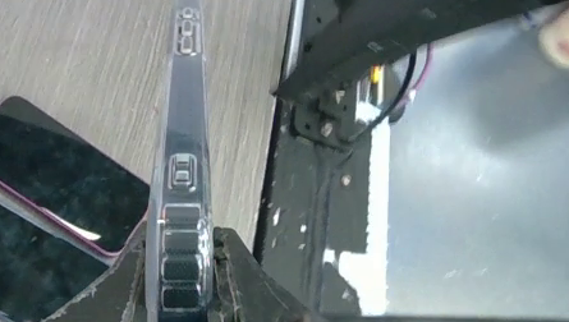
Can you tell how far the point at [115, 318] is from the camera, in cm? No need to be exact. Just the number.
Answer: 8
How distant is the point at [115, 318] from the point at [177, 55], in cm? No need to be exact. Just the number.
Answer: 8
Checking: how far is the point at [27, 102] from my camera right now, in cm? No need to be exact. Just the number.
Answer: 42
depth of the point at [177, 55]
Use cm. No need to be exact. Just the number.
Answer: 14
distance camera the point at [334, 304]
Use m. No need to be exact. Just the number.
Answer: 0.50
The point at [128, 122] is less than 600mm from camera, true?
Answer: Yes.
